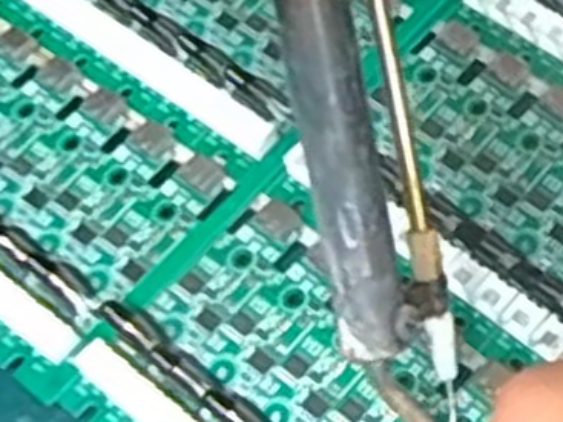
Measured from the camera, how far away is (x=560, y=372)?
0.610ft

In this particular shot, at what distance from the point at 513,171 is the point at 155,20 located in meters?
0.099

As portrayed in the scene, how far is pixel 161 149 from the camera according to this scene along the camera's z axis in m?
0.274

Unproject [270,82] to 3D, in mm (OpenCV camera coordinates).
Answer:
(-2, -31, 278)

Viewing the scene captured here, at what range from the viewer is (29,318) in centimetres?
25.6

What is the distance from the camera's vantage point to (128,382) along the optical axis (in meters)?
0.243

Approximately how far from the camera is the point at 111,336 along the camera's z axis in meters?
0.251

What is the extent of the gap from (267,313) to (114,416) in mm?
38

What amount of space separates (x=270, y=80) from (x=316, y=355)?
7.4 centimetres

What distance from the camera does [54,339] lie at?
25.3 centimetres

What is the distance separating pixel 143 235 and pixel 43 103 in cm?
4.7

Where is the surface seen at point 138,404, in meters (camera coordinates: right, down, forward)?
(-0.029, 0.041, 0.241)

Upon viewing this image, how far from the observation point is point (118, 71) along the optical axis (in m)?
0.288

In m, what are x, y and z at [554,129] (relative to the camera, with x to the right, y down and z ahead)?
(0.063, -0.019, 0.254)

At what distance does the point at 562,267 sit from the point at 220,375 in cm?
7.7

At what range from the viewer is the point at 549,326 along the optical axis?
0.225 metres

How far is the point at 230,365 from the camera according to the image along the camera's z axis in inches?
9.57
